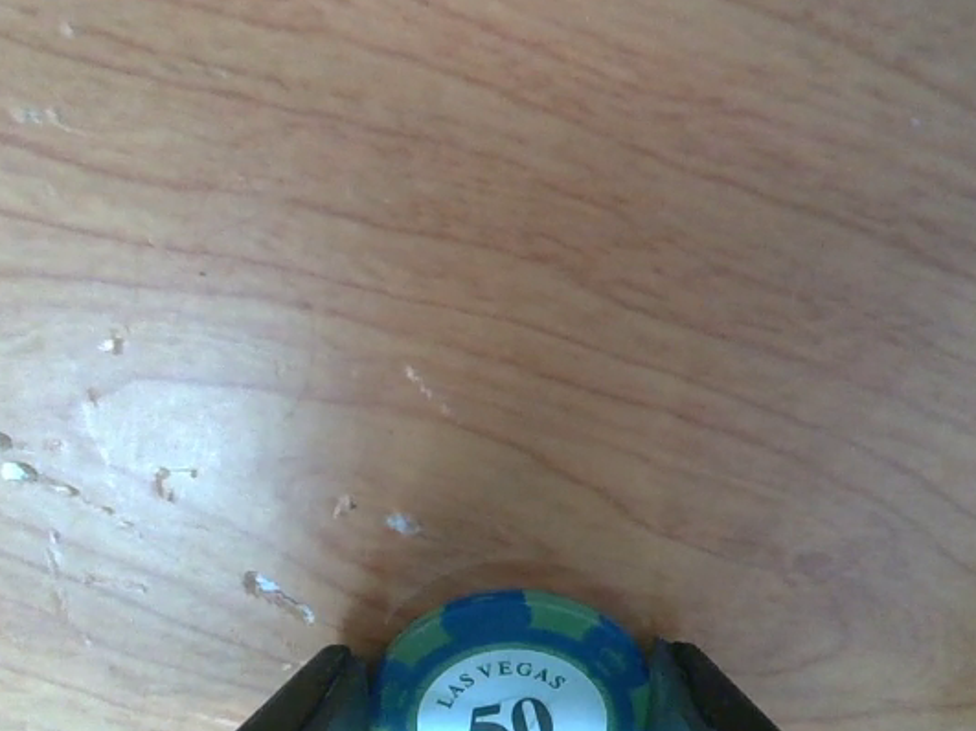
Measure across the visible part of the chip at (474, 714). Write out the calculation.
Real size ≈ 2.8 cm
Opposite edges: (374, 714), (644, 714)
Size in the image = 644 − 374 = 270 px
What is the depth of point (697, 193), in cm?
7.7
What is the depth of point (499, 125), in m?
0.075
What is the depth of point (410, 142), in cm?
7.5
